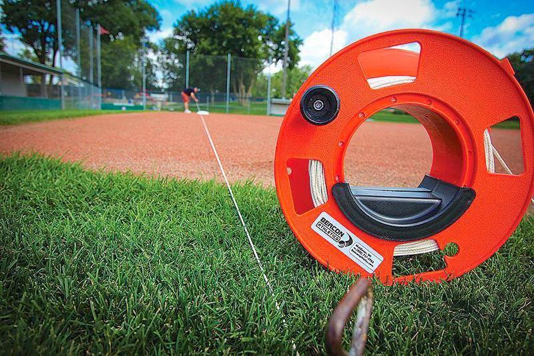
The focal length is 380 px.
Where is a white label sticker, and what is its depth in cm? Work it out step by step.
Pixel: (347, 242)
Endpoints: (316, 218), (378, 266)
Apparent span = √((378 − 316)² + (266 − 218)²) = 78 px
Physical span ≈ 8.5 cm
Depth = focal length × physical span ÷ apparent span = 380 × 8.5 ÷ 78 = 41.4 cm
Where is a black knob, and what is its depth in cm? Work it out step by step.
Pixel: (320, 105)
Endpoints: (307, 121), (332, 89)
Apparent span = √((332 − 307)² + (121 − 89)²) = 41 px
Physical span ≈ 4.2 cm
Depth = focal length × physical span ÷ apparent span = 380 × 4.2 ÷ 41 = 38.9 cm
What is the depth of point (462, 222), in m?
0.407
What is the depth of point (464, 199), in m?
0.403
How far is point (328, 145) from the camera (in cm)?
40.1
